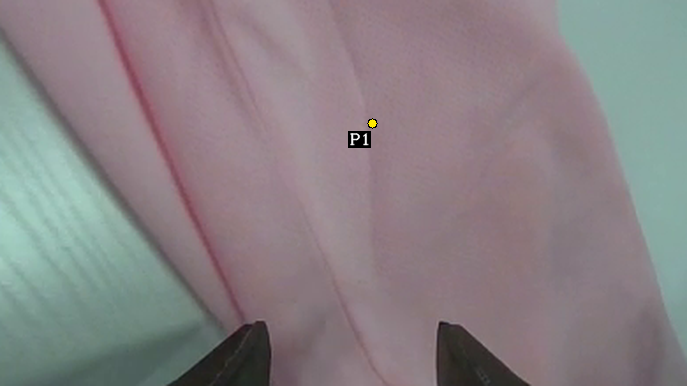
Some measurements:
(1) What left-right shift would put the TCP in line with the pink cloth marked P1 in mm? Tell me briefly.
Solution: About 5 millimetres to the right.
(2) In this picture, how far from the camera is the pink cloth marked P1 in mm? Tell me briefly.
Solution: 177 millimetres, roughly.
